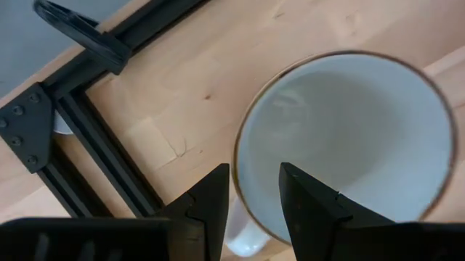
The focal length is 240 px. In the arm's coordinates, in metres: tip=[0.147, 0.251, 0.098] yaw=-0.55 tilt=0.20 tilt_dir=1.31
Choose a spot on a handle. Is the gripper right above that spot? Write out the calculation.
Handle: at (245, 238)
Going straight down, the gripper lands at: (253, 137)
Error right in the picture ≈ -0.005 m
Error up in the picture ≈ -0.110 m
Picture right, in the arm's axes = (cos(yaw), sin(yaw)) = (cos(-0.55), sin(-0.55)) = (0.853, -0.523)
Picture up, in the arm's axes = (-sin(yaw), cos(yaw)) = (0.523, 0.853)
Move = error right * picture right + error up * picture up = -0.005 * (0.853, -0.523) + (-0.110) * (0.523, 0.853) = (-0.062, -0.091) m
New position = tip + move = (0.147, 0.251) + (-0.062, -0.091) = (0.085, 0.160) m
Length of the move = sqrt((-0.062)^2 + (-0.091)^2) = 0.110 m
Lined up (within 0.02 m)? 0.110 >= 0.02, so no
